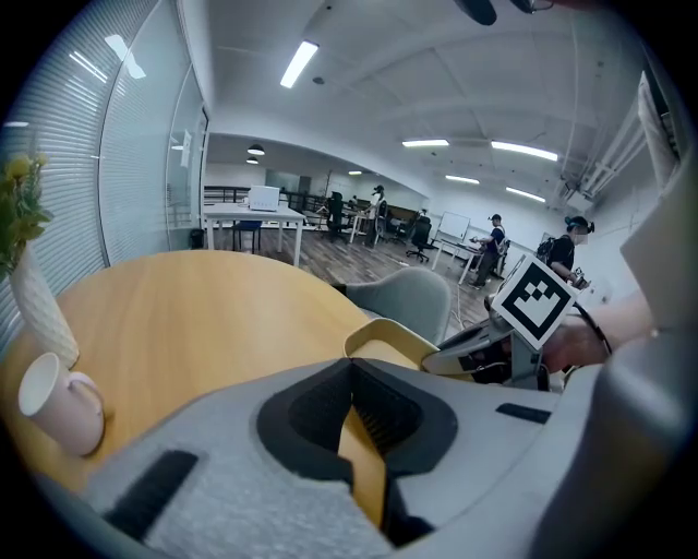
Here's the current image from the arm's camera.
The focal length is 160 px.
Q1. Point to any container.
A1. (382, 340)

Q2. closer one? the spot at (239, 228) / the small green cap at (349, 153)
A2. Small green cap not visible.

Q3. Out of the spot at (336, 239) and the spot at (215, 382), which one is the farther away?
A3. spot at (336, 239)

